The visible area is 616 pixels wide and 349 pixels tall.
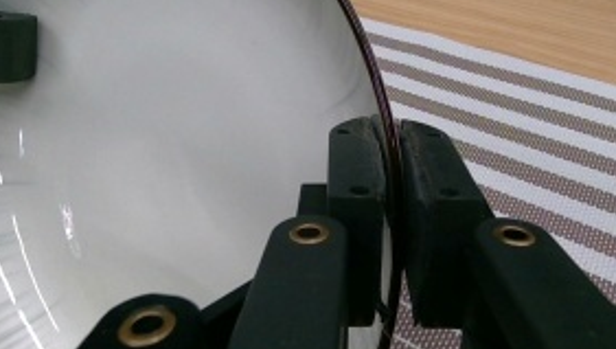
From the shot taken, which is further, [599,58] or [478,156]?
[599,58]

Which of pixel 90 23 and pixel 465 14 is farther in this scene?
pixel 465 14

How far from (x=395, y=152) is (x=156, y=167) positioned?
9.8 cm

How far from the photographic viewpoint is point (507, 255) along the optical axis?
0.065 meters

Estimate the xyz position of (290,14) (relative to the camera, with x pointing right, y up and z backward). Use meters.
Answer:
(-0.004, 0.039, -0.114)

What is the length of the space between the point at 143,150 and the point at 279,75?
0.064 meters

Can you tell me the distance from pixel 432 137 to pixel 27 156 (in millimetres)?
150

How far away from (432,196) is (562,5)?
0.998 feet

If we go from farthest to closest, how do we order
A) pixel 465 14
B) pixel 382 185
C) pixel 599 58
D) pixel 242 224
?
pixel 465 14 > pixel 599 58 > pixel 242 224 > pixel 382 185

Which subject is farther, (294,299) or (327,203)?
(327,203)

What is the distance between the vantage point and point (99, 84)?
16.7cm

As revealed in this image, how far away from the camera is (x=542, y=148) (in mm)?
224

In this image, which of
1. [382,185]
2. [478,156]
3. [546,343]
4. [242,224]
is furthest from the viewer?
[478,156]

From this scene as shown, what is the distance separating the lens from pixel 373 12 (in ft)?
1.070

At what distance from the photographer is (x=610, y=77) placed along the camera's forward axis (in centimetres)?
25.3

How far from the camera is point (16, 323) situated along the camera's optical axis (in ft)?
0.552

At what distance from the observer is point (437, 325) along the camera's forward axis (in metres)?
0.080

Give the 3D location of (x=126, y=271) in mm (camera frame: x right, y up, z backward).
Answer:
(-61, -32, -168)

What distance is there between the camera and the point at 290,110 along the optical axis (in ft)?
0.412

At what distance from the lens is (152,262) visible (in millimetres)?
164

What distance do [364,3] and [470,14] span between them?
0.075 meters

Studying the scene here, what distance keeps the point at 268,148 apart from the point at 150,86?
5.1 cm

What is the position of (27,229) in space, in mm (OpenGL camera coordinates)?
(-99, -19, -177)
